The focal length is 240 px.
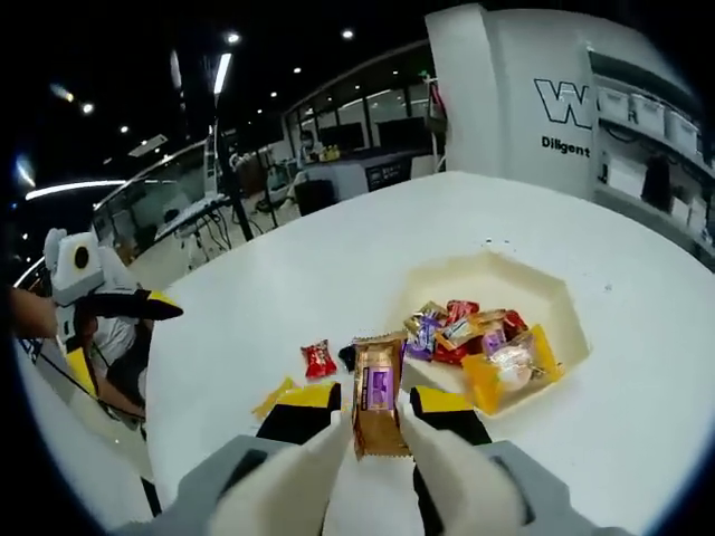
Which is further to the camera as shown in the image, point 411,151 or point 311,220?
point 411,151

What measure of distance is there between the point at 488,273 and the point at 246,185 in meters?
4.733

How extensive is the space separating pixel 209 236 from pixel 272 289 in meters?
3.418

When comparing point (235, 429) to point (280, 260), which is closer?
point (235, 429)

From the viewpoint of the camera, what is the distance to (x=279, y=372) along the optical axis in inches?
8.69

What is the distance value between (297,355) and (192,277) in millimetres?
422

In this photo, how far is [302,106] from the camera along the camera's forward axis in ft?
14.317

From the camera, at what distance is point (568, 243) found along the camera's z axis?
0.338m

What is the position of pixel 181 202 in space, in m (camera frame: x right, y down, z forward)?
(-3.191, -1.283, 2.878)

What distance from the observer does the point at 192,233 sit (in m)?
2.662

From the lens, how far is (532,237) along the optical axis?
0.377 meters

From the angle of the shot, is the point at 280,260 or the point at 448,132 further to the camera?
the point at 448,132

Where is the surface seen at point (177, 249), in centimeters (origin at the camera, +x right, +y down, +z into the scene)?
(-336.2, -50.6, 305.8)

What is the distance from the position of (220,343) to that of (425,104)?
364.9cm

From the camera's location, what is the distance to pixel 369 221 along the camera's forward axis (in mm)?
529

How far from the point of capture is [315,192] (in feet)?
8.080

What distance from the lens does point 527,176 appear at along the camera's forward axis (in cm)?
187.2

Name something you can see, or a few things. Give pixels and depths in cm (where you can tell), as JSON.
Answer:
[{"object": "small red wrapped candy", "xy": [318, 359], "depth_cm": 22.1}, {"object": "pale yellow hexagonal tray", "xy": [555, 293], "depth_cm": 21.5}, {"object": "purple label", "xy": [378, 396]}]
